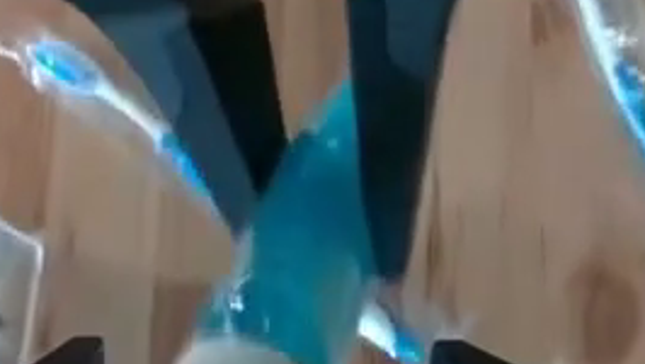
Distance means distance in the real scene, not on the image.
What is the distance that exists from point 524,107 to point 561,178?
0.091ft

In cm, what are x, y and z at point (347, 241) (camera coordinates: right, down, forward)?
(0.4, 1.0, 12.9)

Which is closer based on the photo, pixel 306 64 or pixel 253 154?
pixel 253 154

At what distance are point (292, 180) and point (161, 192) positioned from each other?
0.536ft

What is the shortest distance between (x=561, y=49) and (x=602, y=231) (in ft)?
0.22

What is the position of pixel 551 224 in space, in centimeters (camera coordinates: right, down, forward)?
(7.5, 1.5, 27.8)

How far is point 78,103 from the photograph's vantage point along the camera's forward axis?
299mm

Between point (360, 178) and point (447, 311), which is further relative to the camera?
point (447, 311)

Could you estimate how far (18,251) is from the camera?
0.29m

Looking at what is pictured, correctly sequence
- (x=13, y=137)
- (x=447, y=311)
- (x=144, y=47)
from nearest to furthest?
(x=144, y=47)
(x=447, y=311)
(x=13, y=137)

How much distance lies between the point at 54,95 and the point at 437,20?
21.9cm

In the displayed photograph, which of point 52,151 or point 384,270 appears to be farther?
point 52,151

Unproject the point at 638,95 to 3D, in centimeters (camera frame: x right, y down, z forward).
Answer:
(10.3, -2.8, 28.3)

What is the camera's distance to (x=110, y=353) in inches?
10.74

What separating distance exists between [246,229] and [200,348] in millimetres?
30

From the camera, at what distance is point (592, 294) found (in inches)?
10.65

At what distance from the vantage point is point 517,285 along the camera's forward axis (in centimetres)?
27.3

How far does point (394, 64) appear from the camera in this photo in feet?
0.40

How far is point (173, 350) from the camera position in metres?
0.27

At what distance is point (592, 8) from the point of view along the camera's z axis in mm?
293

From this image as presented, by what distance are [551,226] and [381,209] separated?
15.8cm

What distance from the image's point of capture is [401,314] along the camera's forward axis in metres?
0.27

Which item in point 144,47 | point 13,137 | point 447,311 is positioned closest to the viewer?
point 144,47
